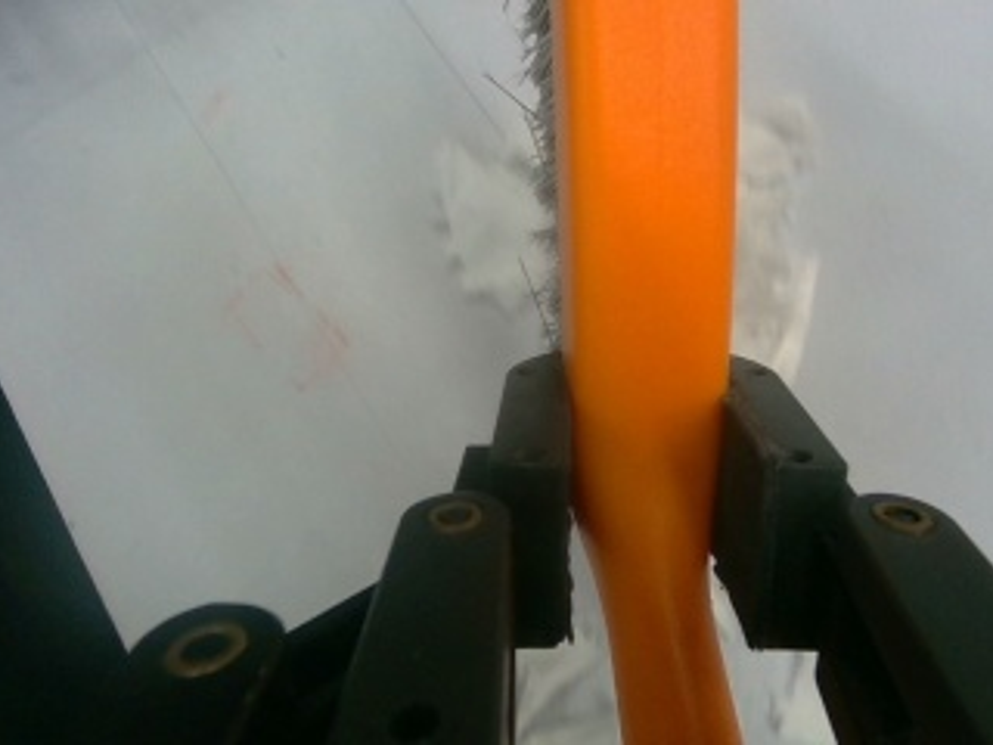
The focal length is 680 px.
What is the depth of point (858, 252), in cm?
21.8
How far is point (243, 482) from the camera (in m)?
0.224
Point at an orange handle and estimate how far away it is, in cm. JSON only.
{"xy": [643, 51], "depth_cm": 8.3}
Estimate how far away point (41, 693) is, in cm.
23.4
